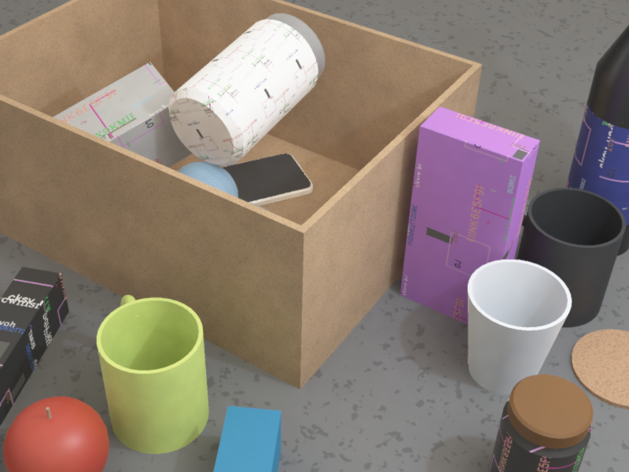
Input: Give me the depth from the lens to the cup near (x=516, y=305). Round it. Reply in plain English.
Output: 79 centimetres from the camera.
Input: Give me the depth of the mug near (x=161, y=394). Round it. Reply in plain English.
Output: 67 centimetres from the camera.
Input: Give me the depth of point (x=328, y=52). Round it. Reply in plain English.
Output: 94 centimetres from the camera.
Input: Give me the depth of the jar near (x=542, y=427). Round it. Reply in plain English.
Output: 62 centimetres from the camera.
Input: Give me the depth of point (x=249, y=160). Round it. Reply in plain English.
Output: 102 centimetres from the camera.
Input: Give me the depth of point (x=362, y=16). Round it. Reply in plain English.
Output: 130 centimetres from the camera.
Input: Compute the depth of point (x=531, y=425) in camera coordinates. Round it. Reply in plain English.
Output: Approximately 62 centimetres.
